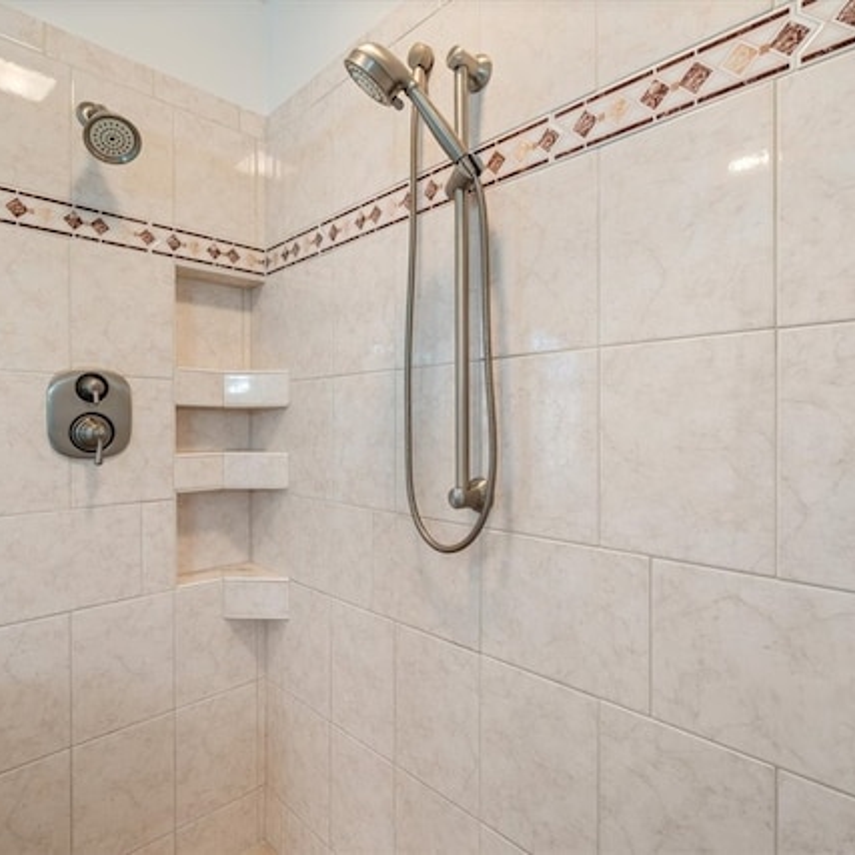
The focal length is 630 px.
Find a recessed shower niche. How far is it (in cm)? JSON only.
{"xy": [221, 439], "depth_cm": 155.2}
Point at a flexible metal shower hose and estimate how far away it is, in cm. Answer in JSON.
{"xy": [485, 355], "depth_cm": 99.3}
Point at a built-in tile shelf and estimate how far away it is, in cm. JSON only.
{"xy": [231, 471], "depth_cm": 148.8}
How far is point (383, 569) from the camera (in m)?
1.22
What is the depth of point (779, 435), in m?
0.75
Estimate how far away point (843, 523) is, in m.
0.71
